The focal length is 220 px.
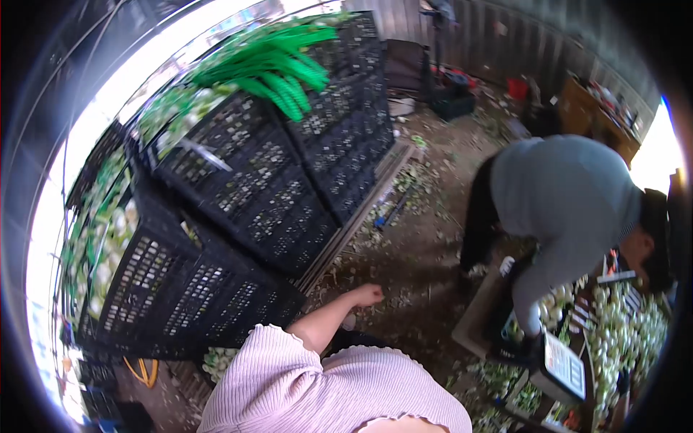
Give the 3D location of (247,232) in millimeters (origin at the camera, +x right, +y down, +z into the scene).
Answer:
(-428, 36, 940)

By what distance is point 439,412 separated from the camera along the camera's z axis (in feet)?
0.617

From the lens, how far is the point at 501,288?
893 millimetres

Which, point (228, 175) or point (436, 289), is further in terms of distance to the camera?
point (436, 289)

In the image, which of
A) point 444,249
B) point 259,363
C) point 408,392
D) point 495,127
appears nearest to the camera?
point 259,363

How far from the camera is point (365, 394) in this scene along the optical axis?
17.7cm

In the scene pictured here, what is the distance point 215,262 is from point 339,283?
1059mm

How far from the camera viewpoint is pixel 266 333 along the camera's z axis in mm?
211

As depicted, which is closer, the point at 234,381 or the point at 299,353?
the point at 234,381

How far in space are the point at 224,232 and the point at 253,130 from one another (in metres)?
0.494

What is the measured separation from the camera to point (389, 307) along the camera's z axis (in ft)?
4.505

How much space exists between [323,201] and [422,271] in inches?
32.40

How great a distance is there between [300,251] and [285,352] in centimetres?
117.2

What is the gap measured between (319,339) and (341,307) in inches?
4.40

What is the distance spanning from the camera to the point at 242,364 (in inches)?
6.27

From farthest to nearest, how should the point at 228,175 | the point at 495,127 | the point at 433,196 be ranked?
the point at 495,127 → the point at 433,196 → the point at 228,175

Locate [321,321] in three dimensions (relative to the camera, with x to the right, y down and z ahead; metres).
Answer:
(-0.041, 0.185, 0.395)

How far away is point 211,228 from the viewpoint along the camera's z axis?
2.829 feet

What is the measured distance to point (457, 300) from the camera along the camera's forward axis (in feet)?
4.229

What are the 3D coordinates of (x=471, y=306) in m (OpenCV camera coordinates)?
(0.734, 0.471, 1.059)

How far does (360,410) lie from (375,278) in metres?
1.395

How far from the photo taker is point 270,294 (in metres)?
1.039
